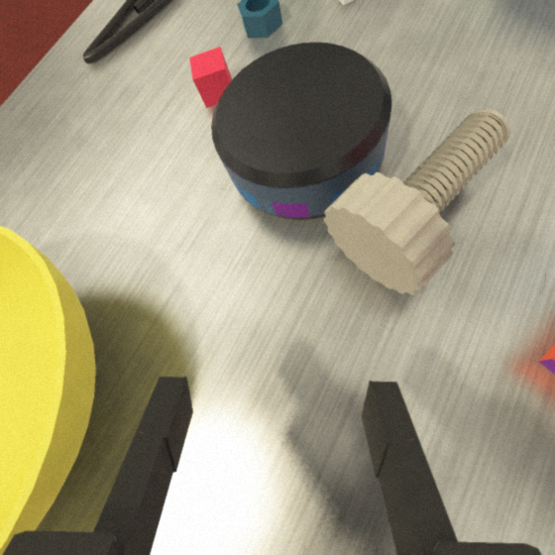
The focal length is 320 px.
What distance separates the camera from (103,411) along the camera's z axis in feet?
0.500

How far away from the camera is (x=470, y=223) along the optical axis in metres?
0.148

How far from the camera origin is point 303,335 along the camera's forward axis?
0.479 feet

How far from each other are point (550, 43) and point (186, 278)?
0.760 ft

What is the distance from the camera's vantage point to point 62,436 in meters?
0.104

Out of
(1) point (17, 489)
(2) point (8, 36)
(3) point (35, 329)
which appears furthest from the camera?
(2) point (8, 36)

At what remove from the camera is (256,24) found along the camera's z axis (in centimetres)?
21.1

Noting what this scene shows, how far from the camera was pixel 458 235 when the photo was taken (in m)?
0.147

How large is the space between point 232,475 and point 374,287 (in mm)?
100

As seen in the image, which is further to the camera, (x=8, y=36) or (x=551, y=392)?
(x=8, y=36)

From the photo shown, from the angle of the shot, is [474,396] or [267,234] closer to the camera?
[474,396]

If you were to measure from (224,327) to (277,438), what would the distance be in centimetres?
5.4

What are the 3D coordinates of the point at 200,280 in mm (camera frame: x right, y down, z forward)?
(-40, 2, 166)

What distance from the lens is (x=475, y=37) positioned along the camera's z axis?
0.602 ft

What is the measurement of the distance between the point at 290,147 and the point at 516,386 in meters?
0.132

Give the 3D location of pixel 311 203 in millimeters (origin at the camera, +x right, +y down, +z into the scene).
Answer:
(16, -34, 149)

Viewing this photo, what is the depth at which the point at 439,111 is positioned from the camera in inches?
6.76

